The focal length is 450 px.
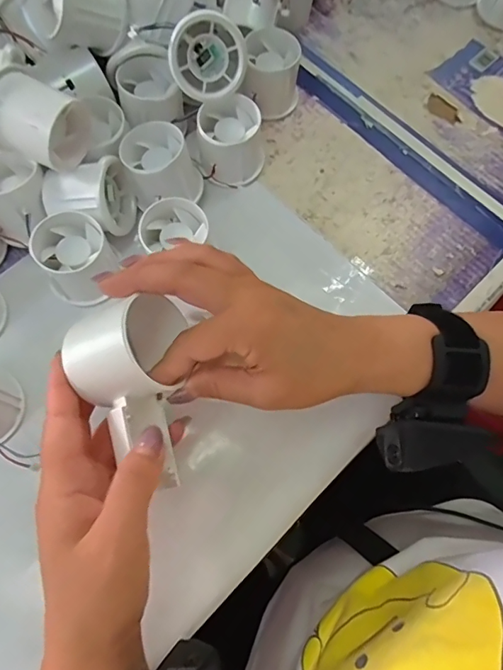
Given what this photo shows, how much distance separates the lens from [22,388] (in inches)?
12.90

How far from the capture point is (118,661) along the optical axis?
21.8 centimetres

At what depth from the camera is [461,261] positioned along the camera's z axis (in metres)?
0.38

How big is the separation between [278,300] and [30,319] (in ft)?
0.70

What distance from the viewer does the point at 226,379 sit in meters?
0.26

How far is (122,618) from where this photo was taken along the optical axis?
21.9cm

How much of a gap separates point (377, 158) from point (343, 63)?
11.6 cm

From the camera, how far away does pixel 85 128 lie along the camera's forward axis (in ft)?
1.08

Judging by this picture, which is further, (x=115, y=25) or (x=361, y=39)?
(x=361, y=39)

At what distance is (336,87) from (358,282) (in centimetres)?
21.0

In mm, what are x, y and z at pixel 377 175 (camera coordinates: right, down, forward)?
(115, -144, 408)

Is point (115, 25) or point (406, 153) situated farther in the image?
point (406, 153)

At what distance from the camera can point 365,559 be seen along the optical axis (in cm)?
36.5

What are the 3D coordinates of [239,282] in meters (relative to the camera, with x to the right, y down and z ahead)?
(-0.007, -0.030, 0.252)

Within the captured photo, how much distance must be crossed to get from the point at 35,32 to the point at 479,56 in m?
0.43

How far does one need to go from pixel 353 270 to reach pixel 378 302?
0.110 ft

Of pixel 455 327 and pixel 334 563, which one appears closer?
pixel 455 327

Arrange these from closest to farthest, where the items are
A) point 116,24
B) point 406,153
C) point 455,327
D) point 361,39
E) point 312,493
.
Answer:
point 455,327
point 312,493
point 116,24
point 406,153
point 361,39

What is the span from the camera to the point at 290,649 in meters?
0.34

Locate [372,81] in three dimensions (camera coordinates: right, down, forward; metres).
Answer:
(0.119, -0.249, 0.441)

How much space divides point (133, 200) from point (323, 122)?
7.67 inches

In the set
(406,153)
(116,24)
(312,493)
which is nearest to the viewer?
(312,493)

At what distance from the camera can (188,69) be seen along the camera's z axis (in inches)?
13.75
